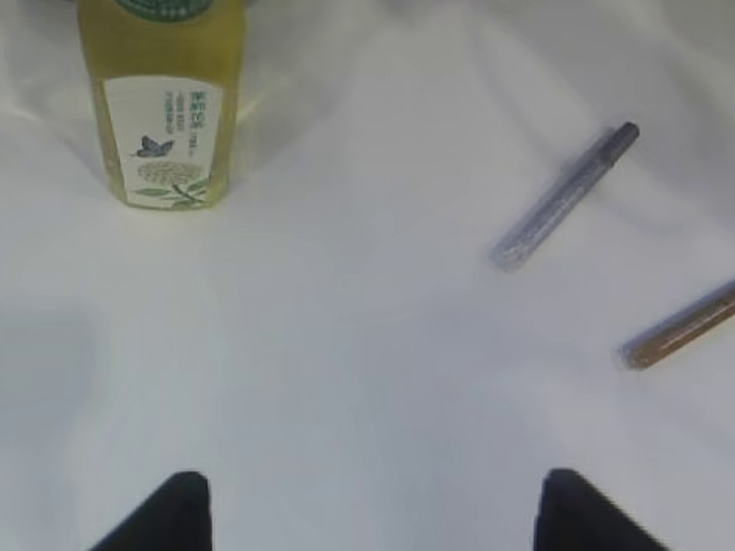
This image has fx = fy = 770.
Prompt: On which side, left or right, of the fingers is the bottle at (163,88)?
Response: Left

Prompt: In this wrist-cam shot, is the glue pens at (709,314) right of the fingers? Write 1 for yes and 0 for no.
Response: 1

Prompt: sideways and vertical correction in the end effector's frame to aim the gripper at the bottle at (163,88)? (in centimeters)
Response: 7.8 centimeters left, then 5.1 centimeters up

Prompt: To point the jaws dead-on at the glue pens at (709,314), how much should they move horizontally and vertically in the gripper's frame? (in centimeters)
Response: 19.7 centimeters right, then 8.4 centimeters down

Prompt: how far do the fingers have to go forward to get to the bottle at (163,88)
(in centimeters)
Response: 19.8 centimeters

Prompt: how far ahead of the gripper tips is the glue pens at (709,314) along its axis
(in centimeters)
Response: 31.9 centimeters

